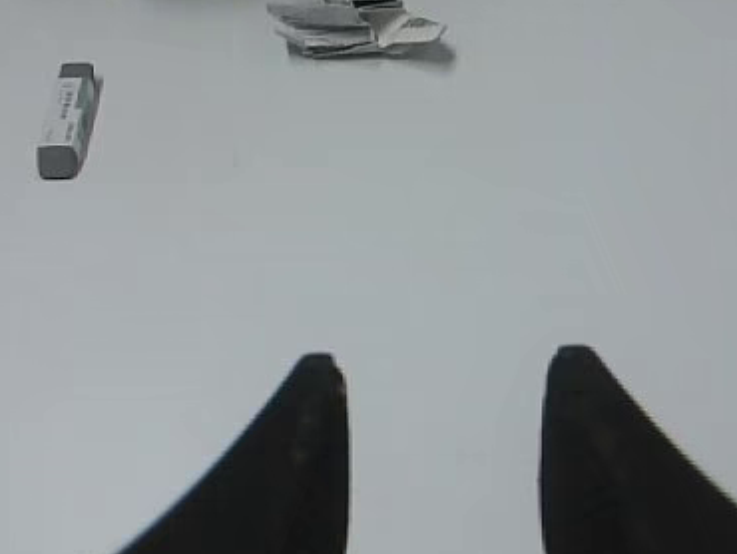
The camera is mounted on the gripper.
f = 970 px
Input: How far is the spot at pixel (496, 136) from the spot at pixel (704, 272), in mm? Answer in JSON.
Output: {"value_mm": 115}
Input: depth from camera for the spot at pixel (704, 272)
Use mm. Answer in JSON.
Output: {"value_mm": 406}
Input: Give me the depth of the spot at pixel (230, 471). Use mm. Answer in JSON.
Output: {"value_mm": 92}
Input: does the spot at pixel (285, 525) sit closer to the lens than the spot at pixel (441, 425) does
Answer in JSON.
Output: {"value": true}
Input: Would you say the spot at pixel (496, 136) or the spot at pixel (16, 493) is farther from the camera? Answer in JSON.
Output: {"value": "spot at pixel (496, 136)"}
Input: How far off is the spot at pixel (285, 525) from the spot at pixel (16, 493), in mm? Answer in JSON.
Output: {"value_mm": 316}
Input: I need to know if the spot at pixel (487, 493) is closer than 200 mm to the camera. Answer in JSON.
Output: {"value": false}
